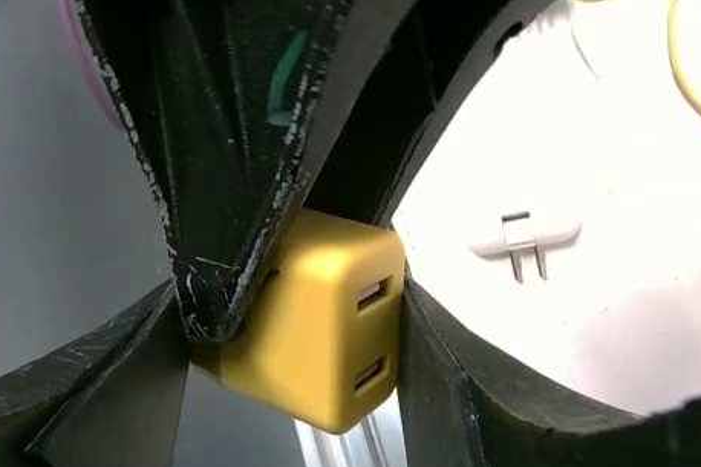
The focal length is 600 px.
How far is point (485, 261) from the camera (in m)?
0.334
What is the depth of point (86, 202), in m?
0.487
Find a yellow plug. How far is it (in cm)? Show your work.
Location: (313, 352)
Edges: (268, 404), (396, 236)
Apparent size = sqrt((396 - 268)**2 + (404 - 236)**2) = 211 px
Actual size ~ 4.4 cm
Distance = focal length * actual size / apparent size = 600 * 4.4 / 211 = 12.5 cm
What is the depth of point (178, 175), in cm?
12.4
